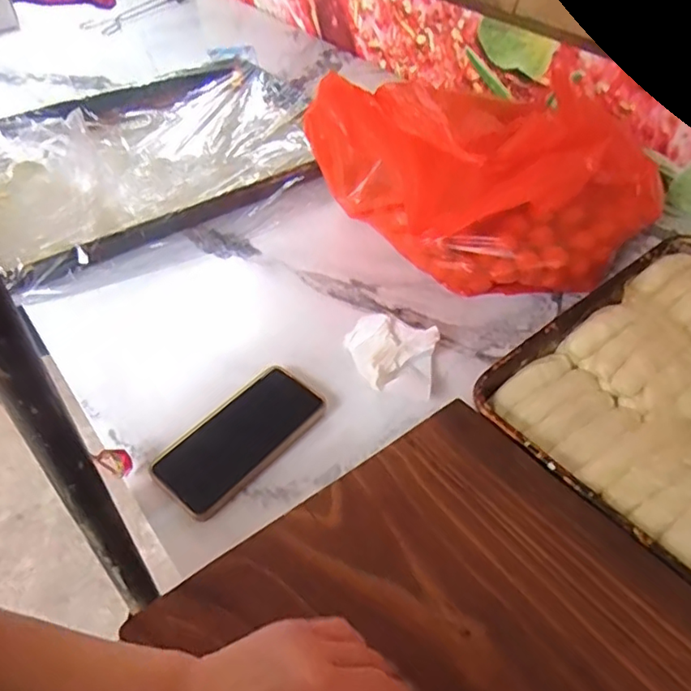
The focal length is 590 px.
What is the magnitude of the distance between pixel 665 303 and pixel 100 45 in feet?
4.50

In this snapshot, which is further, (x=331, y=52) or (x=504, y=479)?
(x=331, y=52)

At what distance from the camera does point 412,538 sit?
44.3 cm

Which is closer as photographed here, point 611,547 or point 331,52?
point 611,547

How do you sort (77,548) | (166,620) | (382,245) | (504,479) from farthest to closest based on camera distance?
(77,548) → (382,245) → (504,479) → (166,620)

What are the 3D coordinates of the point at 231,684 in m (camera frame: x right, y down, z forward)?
(-0.059, 0.175, 0.303)

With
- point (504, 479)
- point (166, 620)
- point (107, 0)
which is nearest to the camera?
point (166, 620)

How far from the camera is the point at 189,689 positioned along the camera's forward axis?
303 mm

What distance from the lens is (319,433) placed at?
1.856ft

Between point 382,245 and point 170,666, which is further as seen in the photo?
point 382,245

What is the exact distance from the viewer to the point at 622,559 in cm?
43.1

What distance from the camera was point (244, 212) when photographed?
2.600 ft

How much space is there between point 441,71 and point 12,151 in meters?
0.74

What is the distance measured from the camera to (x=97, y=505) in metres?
0.45

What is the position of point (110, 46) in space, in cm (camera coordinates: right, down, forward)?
(-57.0, -72.5, 142.3)

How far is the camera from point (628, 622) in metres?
0.40

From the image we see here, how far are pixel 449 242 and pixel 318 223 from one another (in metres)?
0.21

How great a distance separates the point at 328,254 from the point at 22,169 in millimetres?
491

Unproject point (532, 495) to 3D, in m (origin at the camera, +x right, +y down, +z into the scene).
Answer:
(0.148, 0.119, 0.466)

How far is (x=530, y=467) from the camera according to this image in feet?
1.59

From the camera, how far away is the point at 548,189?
636mm

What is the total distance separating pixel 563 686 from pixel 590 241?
0.48 metres

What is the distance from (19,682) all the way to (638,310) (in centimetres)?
62.0
